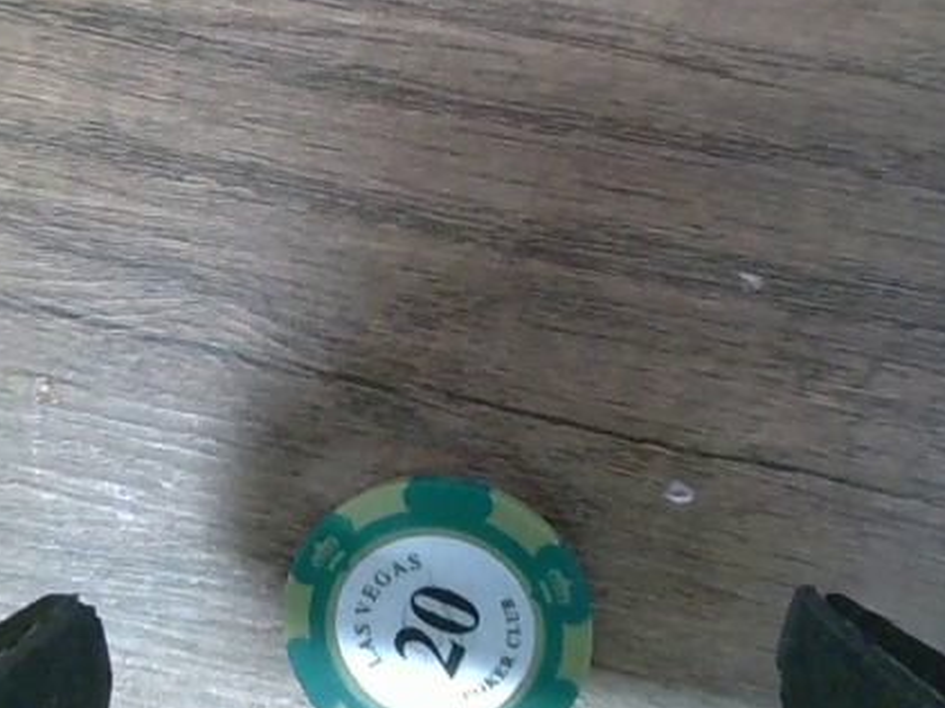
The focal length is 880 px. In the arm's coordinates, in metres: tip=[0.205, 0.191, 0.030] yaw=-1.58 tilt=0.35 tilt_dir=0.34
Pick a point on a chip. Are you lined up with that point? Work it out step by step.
Chip: pixel (439, 603)
Going straight down, the gripper lands at: (457, 590)
Gap right in the picture ≈ -0.002 m
Gap up in the picture ≈ -0.002 m
Picture right, in the arm's axes = (cos(yaw), sin(yaw)) = (cos(-1.58), sin(-1.58)) = (-0.009, -1.000)
Picture up, in the arm's axes = (-sin(yaw), cos(yaw)) = (1.000, -0.009)
Move = gap right × picture right + gap up × picture up = -0.002 × (-0.009, -1.000) + (-0.002) × (1.000, -0.009) = (-0.002, 0.002) m
Target = tip + move = (0.205, 0.191) + (-0.002, 0.002) = (0.203, 0.193) m
Distance to move = √((-0.002)² + 0.002²) = 0.003 m
Lined up (within 0.02 m)? 0.003 < 0.02, so yes
